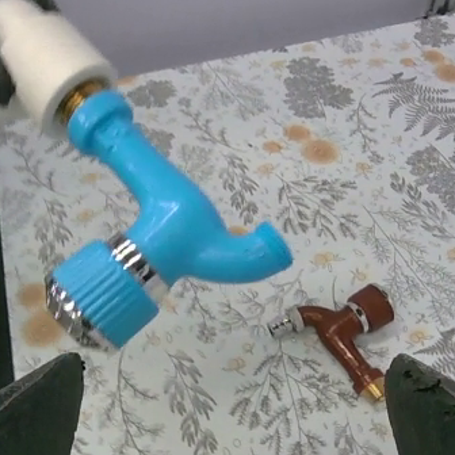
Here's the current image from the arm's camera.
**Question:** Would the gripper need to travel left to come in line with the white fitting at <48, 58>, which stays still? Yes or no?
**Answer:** Yes

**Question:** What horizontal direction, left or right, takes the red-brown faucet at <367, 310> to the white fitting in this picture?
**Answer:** Left

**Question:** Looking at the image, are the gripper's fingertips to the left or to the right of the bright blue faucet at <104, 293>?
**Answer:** Right

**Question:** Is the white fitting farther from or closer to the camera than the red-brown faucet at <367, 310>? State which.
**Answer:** Closer

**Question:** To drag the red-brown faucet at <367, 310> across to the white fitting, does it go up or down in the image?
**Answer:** Up

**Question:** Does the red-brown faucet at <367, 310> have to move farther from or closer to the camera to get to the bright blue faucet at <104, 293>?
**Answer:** Closer

